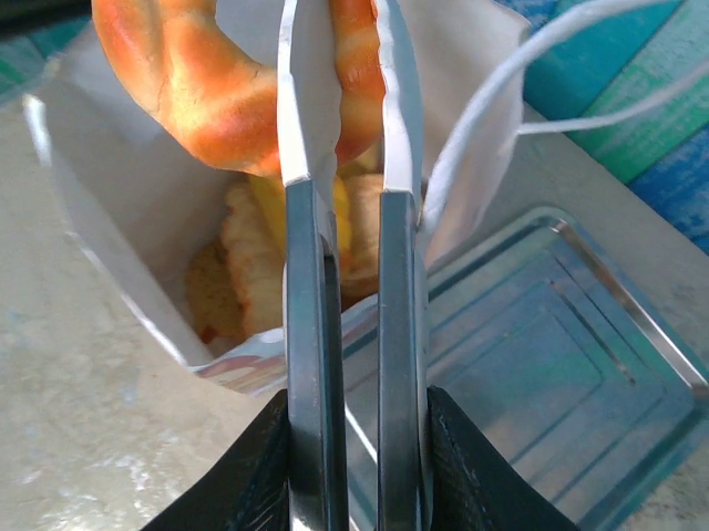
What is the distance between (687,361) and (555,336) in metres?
0.130

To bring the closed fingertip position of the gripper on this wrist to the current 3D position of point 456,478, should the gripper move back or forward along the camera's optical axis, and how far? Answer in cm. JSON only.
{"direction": "back", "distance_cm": 3.0}

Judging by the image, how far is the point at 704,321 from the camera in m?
0.442

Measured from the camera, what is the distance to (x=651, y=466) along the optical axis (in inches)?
15.06

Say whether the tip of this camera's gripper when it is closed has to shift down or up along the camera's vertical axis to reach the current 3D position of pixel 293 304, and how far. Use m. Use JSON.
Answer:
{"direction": "up", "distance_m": 0.024}

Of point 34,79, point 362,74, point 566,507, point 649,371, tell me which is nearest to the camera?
point 362,74

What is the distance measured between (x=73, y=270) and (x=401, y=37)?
1.295 ft

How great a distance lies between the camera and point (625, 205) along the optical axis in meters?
0.483

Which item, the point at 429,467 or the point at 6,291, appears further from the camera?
the point at 6,291

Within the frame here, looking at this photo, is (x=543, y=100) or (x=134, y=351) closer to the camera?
(x=134, y=351)

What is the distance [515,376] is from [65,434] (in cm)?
38.7

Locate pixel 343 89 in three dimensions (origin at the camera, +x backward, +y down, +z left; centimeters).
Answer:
(-13.4, -5.4, 0.3)

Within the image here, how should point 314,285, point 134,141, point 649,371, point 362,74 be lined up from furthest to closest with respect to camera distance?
point 649,371, point 134,141, point 362,74, point 314,285

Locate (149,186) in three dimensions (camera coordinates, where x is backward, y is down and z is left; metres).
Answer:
(-0.230, -0.041, 0.110)

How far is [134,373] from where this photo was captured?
0.368 metres

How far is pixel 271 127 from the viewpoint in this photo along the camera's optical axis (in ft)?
0.416

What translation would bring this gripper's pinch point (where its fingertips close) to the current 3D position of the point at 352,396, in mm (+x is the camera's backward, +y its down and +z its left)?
(-283, 84, 3)

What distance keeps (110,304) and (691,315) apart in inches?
22.42

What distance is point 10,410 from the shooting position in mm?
348

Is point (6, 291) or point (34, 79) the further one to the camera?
point (34, 79)

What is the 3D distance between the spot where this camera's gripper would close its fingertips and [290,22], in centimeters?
9.4

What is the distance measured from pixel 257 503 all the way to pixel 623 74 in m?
0.527

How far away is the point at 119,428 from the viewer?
35.2cm

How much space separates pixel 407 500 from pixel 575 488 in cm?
37.9

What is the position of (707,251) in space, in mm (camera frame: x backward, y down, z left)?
(-484, -13, -398)

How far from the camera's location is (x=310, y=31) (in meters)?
0.116

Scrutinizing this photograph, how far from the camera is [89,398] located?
35.7cm
